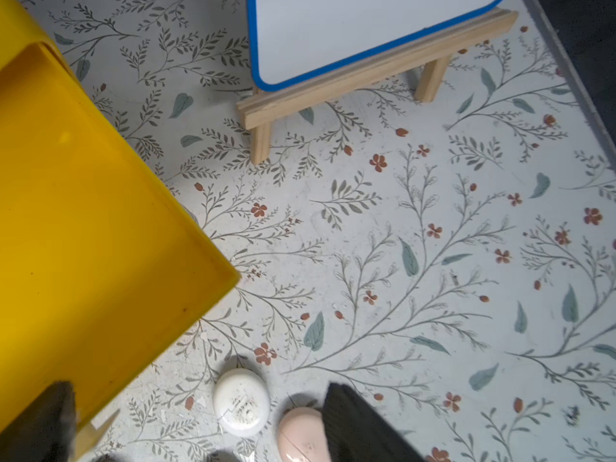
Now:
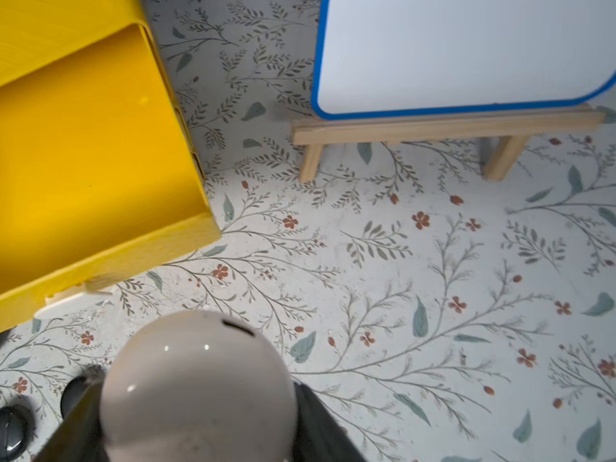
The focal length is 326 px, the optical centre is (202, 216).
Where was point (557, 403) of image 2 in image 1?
[537, 285]
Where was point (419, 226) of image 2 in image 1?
[378, 169]
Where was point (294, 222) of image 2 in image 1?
[263, 208]
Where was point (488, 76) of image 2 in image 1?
[420, 2]
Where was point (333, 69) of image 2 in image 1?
[270, 35]
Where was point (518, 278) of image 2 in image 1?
[473, 187]
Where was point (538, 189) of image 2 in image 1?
[463, 99]
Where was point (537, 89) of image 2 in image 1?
[461, 4]
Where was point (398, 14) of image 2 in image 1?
out of view
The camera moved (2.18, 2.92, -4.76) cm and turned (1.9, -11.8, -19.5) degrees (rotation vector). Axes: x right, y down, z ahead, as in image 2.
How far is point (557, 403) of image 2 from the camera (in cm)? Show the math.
Match in image 1: (537, 285)
Lens distortion: small, but non-square pixels can throw off triangulation
Depth ≈ 27.9 cm
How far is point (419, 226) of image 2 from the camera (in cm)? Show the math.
Match in image 1: (378, 169)
Lens distortion: small
Without the rotation = (378, 169) rotated by (-1.9, 11.8, 19.5) degrees = (481, 257)
Disparity in x = 481 − 419 = 62 px
Pixels from centre = 481 − 202 = 279 px
Depth = (focal length × move right − pixels from centre × move ahead) / disparity = (326 × 2.18 − 279 × (-4.76)) / 62 = (710.68 − (-1328.04)) / 62 = 2038.72 / 62 = 32.9 cm
